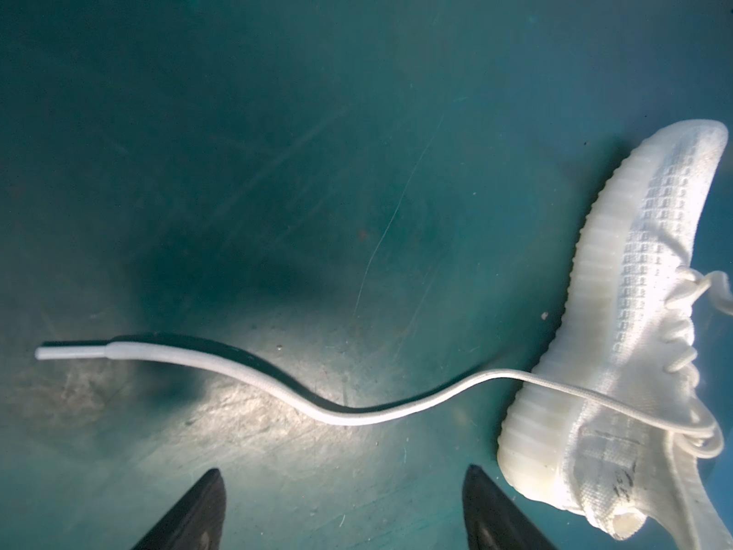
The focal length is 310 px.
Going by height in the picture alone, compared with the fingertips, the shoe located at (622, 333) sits higher.
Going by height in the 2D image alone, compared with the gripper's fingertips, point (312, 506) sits lower.
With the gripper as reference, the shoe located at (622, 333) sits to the right.
